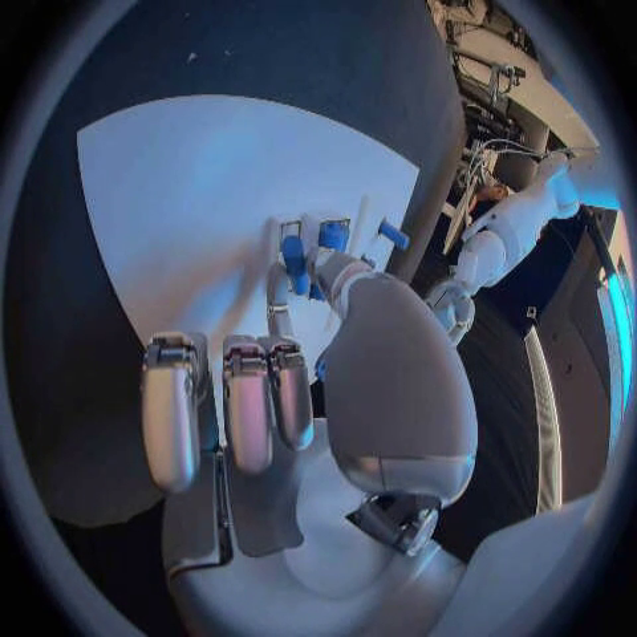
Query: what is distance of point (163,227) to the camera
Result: 75 mm
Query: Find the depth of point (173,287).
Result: 95 mm
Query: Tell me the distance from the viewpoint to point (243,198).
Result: 103 mm
